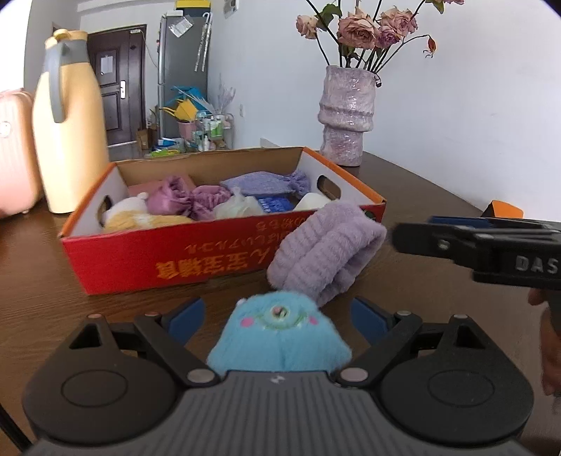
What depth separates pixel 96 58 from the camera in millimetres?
2685

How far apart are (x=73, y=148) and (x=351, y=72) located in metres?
0.544

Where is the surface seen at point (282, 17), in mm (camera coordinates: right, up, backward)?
(13, 1136, -1024)

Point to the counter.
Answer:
(42, 291)

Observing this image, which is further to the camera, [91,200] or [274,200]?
[274,200]

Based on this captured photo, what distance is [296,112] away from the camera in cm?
113.7

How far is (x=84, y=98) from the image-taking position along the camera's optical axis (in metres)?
0.274

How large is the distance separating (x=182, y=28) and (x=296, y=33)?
193.4 cm

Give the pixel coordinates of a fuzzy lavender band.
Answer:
[326, 251]

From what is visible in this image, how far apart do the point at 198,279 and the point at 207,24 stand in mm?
2999

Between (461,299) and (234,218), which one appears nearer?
(234,218)

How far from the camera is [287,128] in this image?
4.052 ft

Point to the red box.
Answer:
(168,263)

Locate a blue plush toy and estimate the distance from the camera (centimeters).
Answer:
(278, 338), 15.5 centimeters

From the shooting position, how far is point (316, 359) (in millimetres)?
149

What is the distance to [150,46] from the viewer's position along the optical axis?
9.817 ft

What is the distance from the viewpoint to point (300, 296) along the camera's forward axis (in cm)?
18.4

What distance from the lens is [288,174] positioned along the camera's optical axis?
0.444 metres

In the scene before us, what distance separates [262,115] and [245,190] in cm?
128.8

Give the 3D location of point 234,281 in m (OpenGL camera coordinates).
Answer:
(-0.043, -0.044, -0.243)

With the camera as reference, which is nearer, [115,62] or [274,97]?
[274,97]
